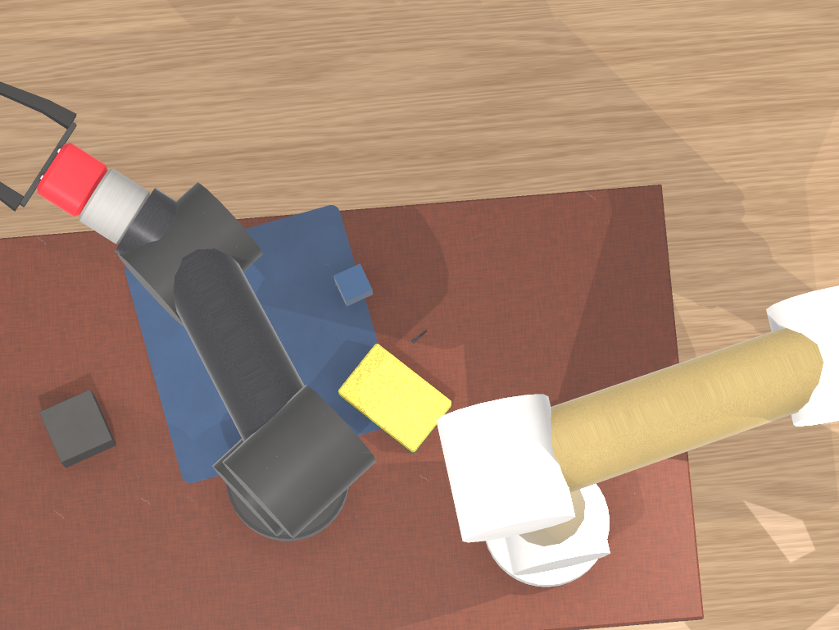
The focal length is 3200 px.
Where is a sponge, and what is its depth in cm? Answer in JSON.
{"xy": [394, 398], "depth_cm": 365.5}
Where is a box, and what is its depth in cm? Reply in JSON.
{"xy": [77, 428], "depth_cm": 362.7}
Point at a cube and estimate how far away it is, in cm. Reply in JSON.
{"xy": [353, 285], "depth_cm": 367.2}
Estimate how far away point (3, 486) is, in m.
3.668
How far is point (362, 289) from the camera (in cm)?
367.1
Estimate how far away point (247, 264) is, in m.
3.436
